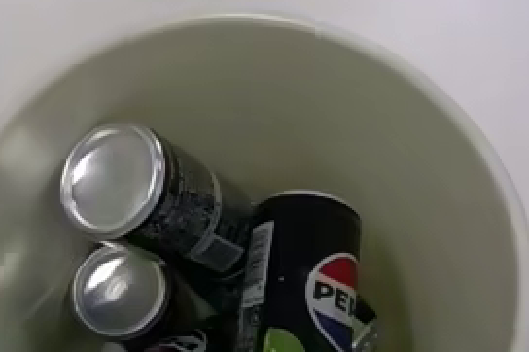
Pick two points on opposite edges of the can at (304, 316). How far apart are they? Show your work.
True span ≈ 4.9 cm
Edge pixels: (240, 309), (352, 322)
Span in the image = √((352 − 240)² + (322 − 309)²) = 113 px
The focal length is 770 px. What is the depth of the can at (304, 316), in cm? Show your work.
Distance from the camera = focal length × true span ÷ span in the image = 770 × 4.9 ÷ 113 = 33.4 cm
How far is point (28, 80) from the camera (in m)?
0.57
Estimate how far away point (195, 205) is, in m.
0.33
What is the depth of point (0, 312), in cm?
30.4
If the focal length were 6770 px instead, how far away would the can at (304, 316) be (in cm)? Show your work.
Distance from the camera = focal length × true span ÷ span in the image = 6770 × 4.9 ÷ 113 = 293.6 cm
